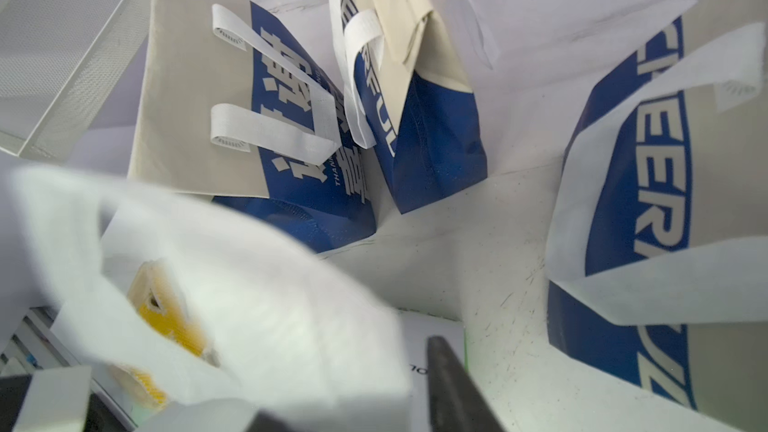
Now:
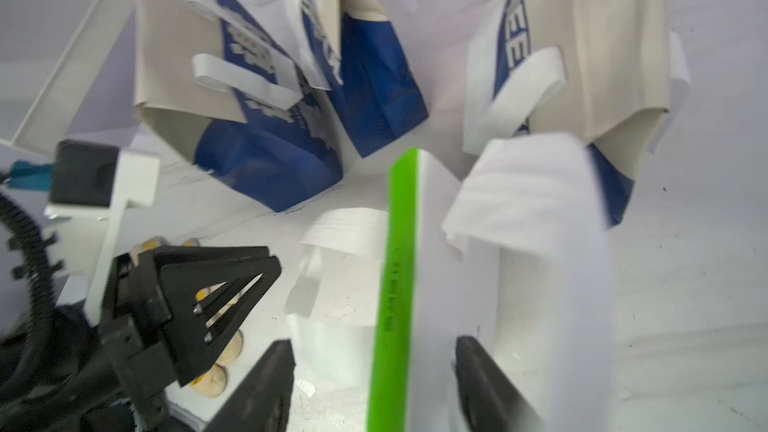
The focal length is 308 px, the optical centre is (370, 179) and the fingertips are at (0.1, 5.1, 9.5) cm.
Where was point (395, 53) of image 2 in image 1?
[468, 125]
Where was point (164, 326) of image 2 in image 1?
out of view
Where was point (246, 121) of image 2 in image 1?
[267, 192]
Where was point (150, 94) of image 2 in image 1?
[145, 170]
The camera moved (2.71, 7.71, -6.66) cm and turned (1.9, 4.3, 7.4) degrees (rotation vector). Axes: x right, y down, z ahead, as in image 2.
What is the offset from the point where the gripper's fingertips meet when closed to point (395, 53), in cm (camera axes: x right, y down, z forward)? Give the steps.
In image 1: (468, 125)
Lens distortion: small, but non-square pixels can throw off triangulation
Depth: about 30.5 cm
Right of the camera: about 2.4 cm
Down from the camera: about -11.6 cm
From the fingertips = (right, down, depth) - fingertips = (2.4, -11.6, 30.5) - (0.1, 5.1, 9.5) = (2.3, -16.7, 21.0) cm
Between the fingers? no
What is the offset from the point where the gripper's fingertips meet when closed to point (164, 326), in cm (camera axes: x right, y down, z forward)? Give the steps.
In image 1: out of view, so can't triangulate
Depth: about 18.1 cm
Right of the camera: about -12.2 cm
Down from the camera: about 8.1 cm
From the fingertips = (right, down, depth) - fingertips = (-12.2, 8.1, 18.1) - (0.1, 5.1, 9.5) = (-12.3, 3.0, 8.6) cm
Between the fingers? no
